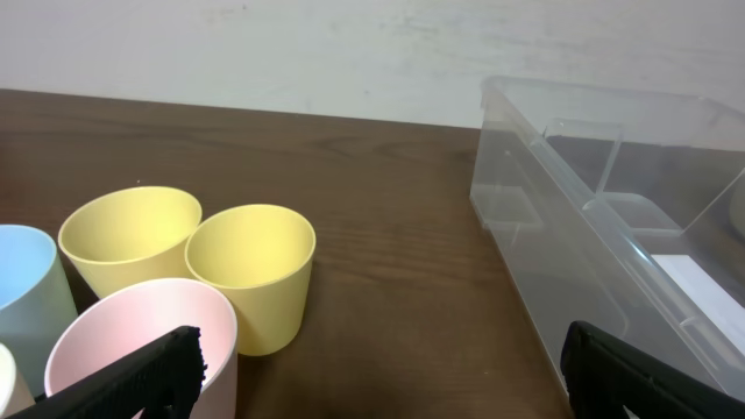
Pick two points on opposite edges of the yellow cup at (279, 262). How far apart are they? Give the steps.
True size ≈ 6.4 cm
Opposite edges: (225, 295), (314, 242)
Apparent size = √((314 − 225)² + (295 − 242)²) = 104 px
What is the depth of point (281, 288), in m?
0.22
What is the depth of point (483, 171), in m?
0.40
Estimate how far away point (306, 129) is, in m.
0.55
